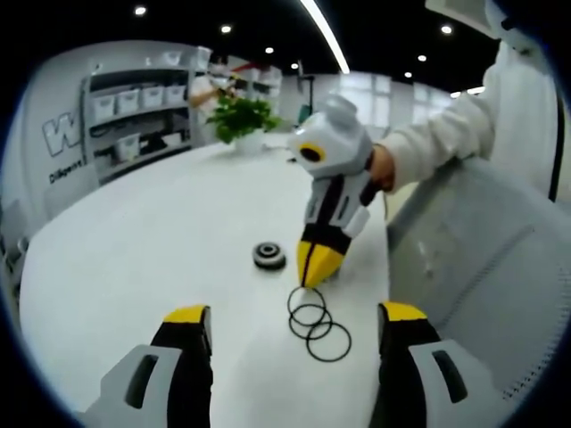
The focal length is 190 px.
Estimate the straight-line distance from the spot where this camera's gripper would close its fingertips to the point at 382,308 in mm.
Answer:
55

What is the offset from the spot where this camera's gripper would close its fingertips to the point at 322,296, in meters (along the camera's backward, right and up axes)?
(-0.085, 0.032, -0.030)

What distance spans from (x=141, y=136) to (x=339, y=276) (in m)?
2.633

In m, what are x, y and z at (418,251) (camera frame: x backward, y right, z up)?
(-0.224, 0.182, -0.046)

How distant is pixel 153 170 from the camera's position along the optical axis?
2.339 feet

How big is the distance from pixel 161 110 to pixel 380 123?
4.602 metres

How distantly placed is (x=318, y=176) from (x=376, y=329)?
19.0 centimetres

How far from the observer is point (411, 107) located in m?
3.453

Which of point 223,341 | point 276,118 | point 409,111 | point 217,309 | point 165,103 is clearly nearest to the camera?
point 223,341

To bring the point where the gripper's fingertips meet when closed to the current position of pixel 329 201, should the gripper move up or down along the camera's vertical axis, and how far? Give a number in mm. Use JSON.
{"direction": "up", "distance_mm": 79}

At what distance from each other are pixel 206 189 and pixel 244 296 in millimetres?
369

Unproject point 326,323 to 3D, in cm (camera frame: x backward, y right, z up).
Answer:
(-17.1, 3.6, -10.7)

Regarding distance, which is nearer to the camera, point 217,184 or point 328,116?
point 328,116

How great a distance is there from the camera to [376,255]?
260mm

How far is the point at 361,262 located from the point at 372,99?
5083mm

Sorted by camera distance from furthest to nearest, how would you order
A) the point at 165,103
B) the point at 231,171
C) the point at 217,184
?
the point at 165,103, the point at 231,171, the point at 217,184

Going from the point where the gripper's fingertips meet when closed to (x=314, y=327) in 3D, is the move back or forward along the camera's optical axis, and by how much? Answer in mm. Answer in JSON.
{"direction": "forward", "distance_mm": 51}

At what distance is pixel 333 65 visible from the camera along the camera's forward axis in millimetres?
3718

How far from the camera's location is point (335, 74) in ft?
12.626

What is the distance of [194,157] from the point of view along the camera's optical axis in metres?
0.893

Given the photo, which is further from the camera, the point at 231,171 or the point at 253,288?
the point at 231,171

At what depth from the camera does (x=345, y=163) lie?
177mm

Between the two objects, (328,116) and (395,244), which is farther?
(395,244)

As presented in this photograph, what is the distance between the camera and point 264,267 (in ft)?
0.757

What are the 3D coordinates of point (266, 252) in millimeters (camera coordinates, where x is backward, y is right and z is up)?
(-236, -31, -43)

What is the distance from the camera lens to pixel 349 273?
9.14 inches

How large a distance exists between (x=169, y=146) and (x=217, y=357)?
254.4 cm
